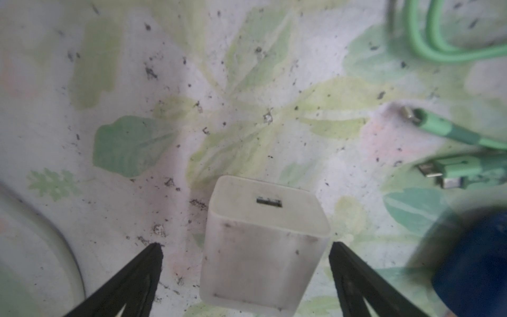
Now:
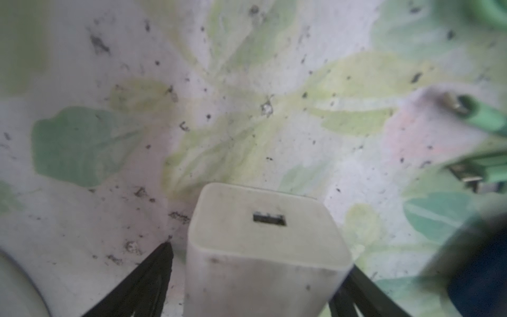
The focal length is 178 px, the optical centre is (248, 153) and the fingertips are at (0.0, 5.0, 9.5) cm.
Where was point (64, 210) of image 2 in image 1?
[109, 196]
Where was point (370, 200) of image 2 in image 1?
[354, 193]
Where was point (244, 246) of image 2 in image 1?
[248, 217]
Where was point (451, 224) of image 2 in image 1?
[428, 217]
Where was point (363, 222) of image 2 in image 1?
[350, 213]
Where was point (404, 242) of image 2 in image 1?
[388, 233]
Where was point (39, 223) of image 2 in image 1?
[89, 206]
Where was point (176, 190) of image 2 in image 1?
[197, 181]
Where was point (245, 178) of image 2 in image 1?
[251, 173]
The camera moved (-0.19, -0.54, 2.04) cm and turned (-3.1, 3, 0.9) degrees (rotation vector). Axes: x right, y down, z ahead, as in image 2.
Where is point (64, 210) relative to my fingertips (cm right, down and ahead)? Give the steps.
In image 1: (109, 196)
Lens distortion: small
Without the rotation = (109, 196) rotated by (3.1, -3, -0.9) degrees = (96, 190)
Shift in x = 96 - 64 = 32 px
Pixels from centre = 96 - 248 = -152 px
Depth = (focal length * move right - pixels from centre * move ahead) / shift = (178 * (-0.19) - (-152) * 2.04) / 32 = (-33.82 - (-310.08)) / 32 = 276.26 / 32 = 8.6 cm
Right of the camera: about -8.9 cm
Down from the camera: about 2.6 cm
From the fingertips = (right, down, depth) - fingertips = (-8.9, 2.6, 8.6) - (0.0, 5.0, 9.5) = (-8.9, -2.4, -0.9) cm
If I closed now, would that point be between the fingertips? no
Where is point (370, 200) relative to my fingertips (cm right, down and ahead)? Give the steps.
In image 1: (354, 193)
Lens distortion: small
Without the rotation = (354, 193) rotated by (3.1, -3, -0.9) degrees = (341, 180)
Shift in x = 341 - 370 = -29 px
Pixels from centre = 341 - 248 = 93 px
Depth = (focal length * move right - pixels from centre * move ahead) / shift = (178 * (-0.19) - 93 * 2.04) / (-29) = (-33.82 - 189.72) / (-29) = -223.54 / (-29) = 7.7 cm
Right of the camera = (x - centre x) * depth / focal length = (370 - 248) * 7.7 / 178 = 5.3 cm
Down from the camera = (y - centre y) * depth / focal length = (200 - 153) * 7.7 / 178 = 2.0 cm
From the fingertips = (right, down, depth) - fingertips = (5.3, 2.0, 7.7) - (0.0, 5.0, 9.5) = (5.3, -3.0, -1.8) cm
If I closed now, would that point be between the fingertips? no
